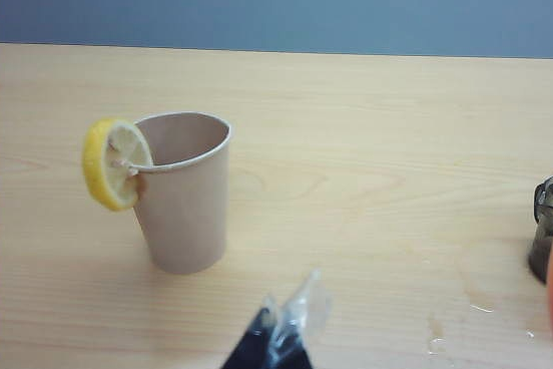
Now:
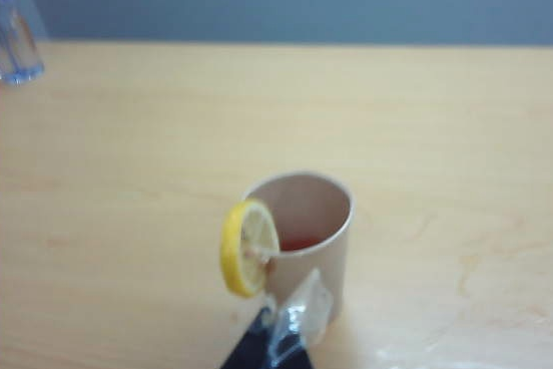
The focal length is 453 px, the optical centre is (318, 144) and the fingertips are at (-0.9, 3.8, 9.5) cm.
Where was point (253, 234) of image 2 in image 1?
[124, 149]
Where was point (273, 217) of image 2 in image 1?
[150, 144]
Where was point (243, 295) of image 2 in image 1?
[109, 206]
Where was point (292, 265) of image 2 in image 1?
[163, 183]
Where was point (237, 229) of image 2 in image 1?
[103, 135]
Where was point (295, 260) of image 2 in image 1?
[164, 174]
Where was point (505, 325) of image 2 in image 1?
[376, 258]
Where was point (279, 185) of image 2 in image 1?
[164, 123]
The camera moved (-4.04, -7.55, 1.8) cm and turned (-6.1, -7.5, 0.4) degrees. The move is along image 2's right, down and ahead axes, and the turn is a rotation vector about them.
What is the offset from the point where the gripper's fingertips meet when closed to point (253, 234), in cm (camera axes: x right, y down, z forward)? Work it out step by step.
In image 1: (124, 149)
Lens distortion: small
Corrected for the turn = (124, 149) rotated by (6.1, 7.5, -0.4) degrees = (190, 103)
Parallax in y = 103 − 234 = -131 px
Pixels from centre = 103 − 144 = -41 px
Depth = (focal length × move down − pixels from centre × move ahead) / parallax = (453 × (-7.55) − (-41) × 1.8) / (-131) = (-3420.15 − (-73.8)) / (-131) = -3346.35 / (-131) = 25.5 cm
Right of the camera = (x − centre x) × depth / focal length = (253 − 318) × 25.5 / 453 = -3.7 cm
Down from the camera = (y − centre y) × depth / focal length = (234 − 144) × 25.5 / 453 = 5.1 cm
From the fingertips = (right, down, depth) − fingertips = (-3.7, 5.1, 25.5) − (-0.9, 3.8, 9.5) = (-2.8, 1.3, 16.0) cm
Between the fingers? no
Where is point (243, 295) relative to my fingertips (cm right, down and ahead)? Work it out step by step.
In image 1: (109, 206)
Lens distortion: small
Corrected for the turn = (109, 206) rotated by (6.1, 7.5, -0.4) degrees = (179, 157)
Parallax in y = 157 − 295 = -138 px
Pixels from centre = 157 − 144 = 13 px
Depth = (focal length × move down − pixels from centre × move ahead) / parallax = (453 × (-7.55) − 13 × 1.8) / (-138) = (-3420.15 − 23.4) / (-138) = -3443.55 / (-138) = 25.0 cm
Right of the camera = (x − centre x) × depth / focal length = (243 − 318) × 25.0 / 453 = -4.1 cm
Down from the camera = (y − centre y) × depth / focal length = (295 − 144) × 25.0 / 453 = 8.3 cm
From the fingertips = (right, down, depth) − fingertips = (-4.1, 8.3, 25.0) − (-0.9, 3.8, 9.5) = (-3.2, 4.5, 15.5) cm
Between the fingers? no
